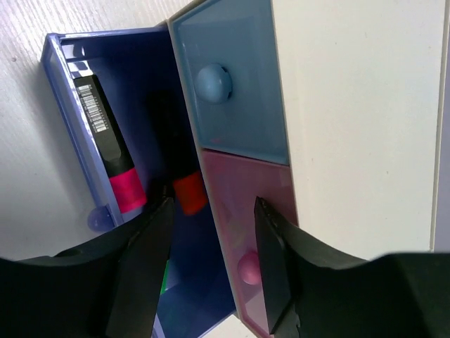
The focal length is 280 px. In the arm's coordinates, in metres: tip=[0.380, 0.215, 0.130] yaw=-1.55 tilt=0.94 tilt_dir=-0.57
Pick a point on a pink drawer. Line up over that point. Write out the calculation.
Pink drawer: at (236, 179)
Spot straight below the gripper: (139, 175)
Error right in the picture ~ 0.016 m
Error up in the picture ~ 0.012 m
Picture right, in the arm's axes = (cos(yaw), sin(yaw)) = (cos(-1.55), sin(-1.55)) = (0.021, -1.000)
Picture up, in the arm's axes = (-sin(yaw), cos(yaw)) = (1.000, 0.021)
Move = error right * picture right + error up * picture up = 0.016 * (0.021, -1.000) + 0.012 * (1.000, 0.021) = (0.012, -0.016) m
New position = tip + move = (0.380, 0.215) + (0.012, -0.016) = (0.392, 0.199) m
Distance to move = sqrt(0.012**2 + (-0.016)**2) = 0.02000 m
Lined up to begin with (within 0.02 m)? 0.02000 >= 0.02, so no
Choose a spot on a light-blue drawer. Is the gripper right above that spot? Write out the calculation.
Light-blue drawer: at (228, 34)
Spot straight below the gripper: (139, 175)
Error right in the picture ~ -0.004 m
Error up in the picture ~ 0.080 m
Picture right, in the arm's axes = (cos(yaw), sin(yaw)) = (cos(-1.55), sin(-1.55)) = (0.021, -1.000)
Picture up, in the arm's axes = (-sin(yaw), cos(yaw)) = (1.000, 0.021)
Move = error right * picture right + error up * picture up = -0.004 * (0.021, -1.000) + 0.080 * (1.000, 0.021) = (0.080, 0.006) m
New position = tip + move = (0.380, 0.215) + (0.080, 0.006) = (0.460, 0.221) m
Distance to move = sqrt(0.080**2 + 0.006**2) = 0.080 m
Lined up (within 0.02 m)? 0.080 >= 0.02, so no
